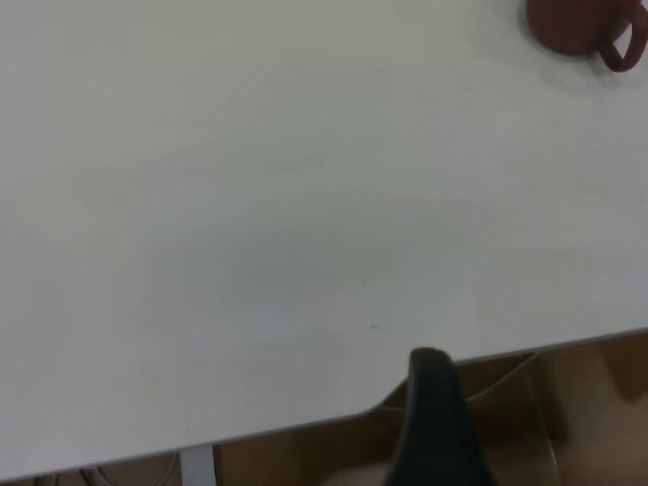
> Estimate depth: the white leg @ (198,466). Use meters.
1.360 m
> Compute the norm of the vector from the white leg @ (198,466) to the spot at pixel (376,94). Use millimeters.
1059 mm
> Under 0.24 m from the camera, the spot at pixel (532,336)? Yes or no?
No
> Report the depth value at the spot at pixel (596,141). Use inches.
21.2 in
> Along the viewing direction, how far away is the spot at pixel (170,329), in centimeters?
48.7 cm
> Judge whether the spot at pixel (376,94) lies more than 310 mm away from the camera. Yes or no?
Yes
